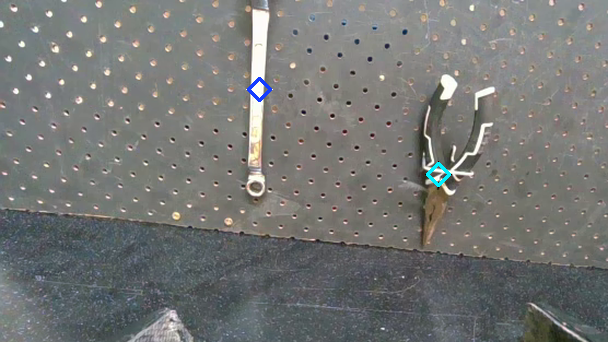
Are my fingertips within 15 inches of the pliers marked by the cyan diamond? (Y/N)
Y
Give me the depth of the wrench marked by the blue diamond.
12 inches
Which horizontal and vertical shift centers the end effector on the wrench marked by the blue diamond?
left by 3 inches / up by 1 inch
